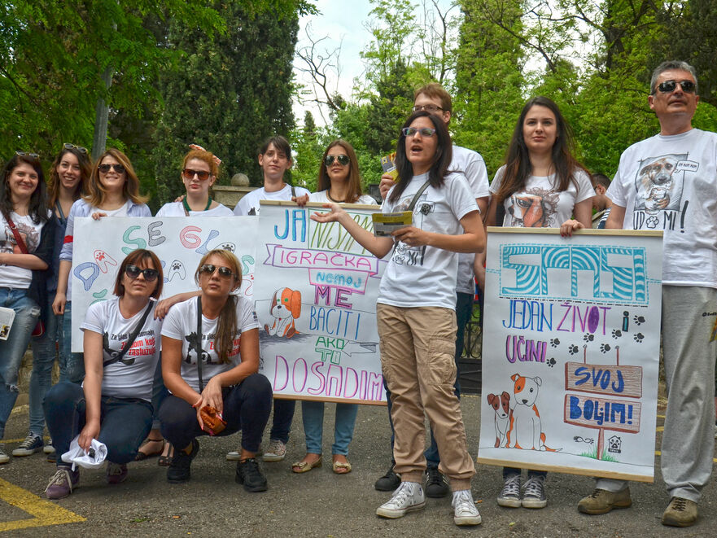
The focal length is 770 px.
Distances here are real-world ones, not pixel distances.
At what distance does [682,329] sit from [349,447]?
109 inches

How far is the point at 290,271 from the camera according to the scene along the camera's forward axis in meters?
5.32

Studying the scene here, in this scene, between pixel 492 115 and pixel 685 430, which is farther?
pixel 492 115

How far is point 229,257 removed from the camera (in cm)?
470

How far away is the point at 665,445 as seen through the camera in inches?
161

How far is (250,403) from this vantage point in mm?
4581

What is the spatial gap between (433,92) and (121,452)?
2.87 metres

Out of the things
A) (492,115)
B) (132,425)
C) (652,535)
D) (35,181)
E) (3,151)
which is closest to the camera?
(652,535)

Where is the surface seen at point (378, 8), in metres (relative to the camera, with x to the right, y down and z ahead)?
(0.63, -8.39, 24.82)

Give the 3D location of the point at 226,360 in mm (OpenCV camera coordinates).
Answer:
(-815, 569, 4741)

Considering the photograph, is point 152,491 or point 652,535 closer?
point 652,535

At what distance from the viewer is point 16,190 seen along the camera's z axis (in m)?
5.47

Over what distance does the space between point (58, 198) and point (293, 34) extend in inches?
669

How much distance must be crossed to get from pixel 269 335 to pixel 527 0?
16245 mm

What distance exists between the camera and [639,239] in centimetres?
414

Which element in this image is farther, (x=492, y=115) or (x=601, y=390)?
(x=492, y=115)

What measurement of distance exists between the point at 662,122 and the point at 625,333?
1.17 m

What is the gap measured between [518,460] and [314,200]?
2.25 meters

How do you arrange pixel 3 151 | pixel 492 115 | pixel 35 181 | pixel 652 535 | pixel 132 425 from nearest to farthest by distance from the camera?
pixel 652 535, pixel 132 425, pixel 35 181, pixel 3 151, pixel 492 115

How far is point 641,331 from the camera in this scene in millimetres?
4163

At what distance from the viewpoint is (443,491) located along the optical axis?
443 centimetres

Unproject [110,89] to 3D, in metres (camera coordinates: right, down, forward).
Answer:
(-2.62, -1.89, 8.07)

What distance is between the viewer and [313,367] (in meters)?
5.21
